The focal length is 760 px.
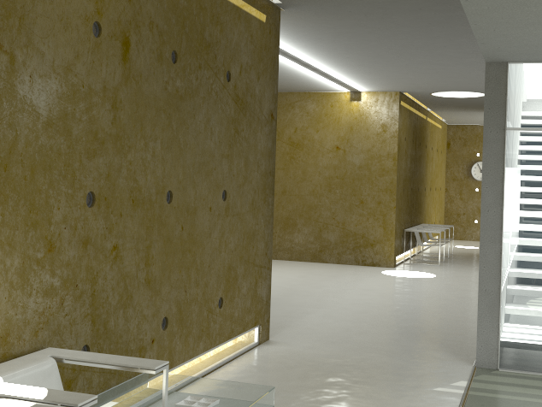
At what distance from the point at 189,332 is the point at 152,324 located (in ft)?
2.03

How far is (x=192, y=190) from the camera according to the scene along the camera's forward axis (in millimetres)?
5789

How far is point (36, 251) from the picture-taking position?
404 cm

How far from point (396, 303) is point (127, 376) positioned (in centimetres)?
564

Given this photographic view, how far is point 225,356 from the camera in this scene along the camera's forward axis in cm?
665

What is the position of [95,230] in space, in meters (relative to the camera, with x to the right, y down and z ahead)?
(-1.04, 0.16, 4.55)

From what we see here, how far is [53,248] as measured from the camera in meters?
4.17

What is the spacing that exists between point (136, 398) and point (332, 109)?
10556 millimetres

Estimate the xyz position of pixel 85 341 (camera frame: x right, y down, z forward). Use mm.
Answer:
(-1083, 807, 4522)

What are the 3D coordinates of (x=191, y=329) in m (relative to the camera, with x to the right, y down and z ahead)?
(-0.61, 0.97, 5.89)

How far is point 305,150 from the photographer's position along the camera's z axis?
14.6m

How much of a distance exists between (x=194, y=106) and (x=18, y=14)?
2.08m

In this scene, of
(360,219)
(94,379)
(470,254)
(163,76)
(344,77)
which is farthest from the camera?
(470,254)

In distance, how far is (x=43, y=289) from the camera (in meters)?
4.11

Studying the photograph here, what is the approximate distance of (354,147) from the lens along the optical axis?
14.3 meters

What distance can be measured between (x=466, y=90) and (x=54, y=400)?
11537 millimetres

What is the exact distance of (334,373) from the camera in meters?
6.38

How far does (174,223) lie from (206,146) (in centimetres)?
77

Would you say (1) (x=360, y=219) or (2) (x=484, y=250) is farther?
(1) (x=360, y=219)

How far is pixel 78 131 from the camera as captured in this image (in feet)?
14.2

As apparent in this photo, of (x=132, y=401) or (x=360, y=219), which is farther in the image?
(x=360, y=219)

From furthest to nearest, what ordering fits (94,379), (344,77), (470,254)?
(470,254)
(344,77)
(94,379)

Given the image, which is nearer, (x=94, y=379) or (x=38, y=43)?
(x=38, y=43)
